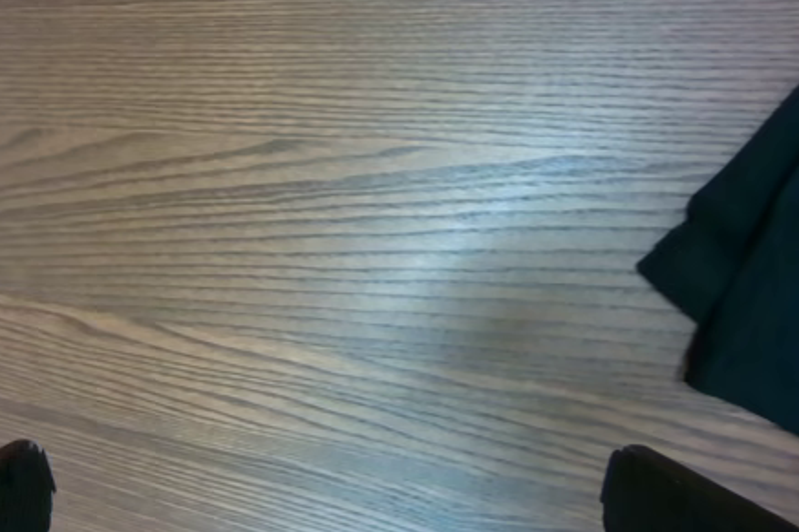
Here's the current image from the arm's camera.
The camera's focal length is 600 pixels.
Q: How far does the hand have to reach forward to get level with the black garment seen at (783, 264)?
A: Approximately 16.5 centimeters
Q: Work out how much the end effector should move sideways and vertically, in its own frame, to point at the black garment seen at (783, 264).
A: 20.1 centimeters to the right; 3.9 centimeters down
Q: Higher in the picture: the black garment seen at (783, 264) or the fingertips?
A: The black garment seen at (783, 264)
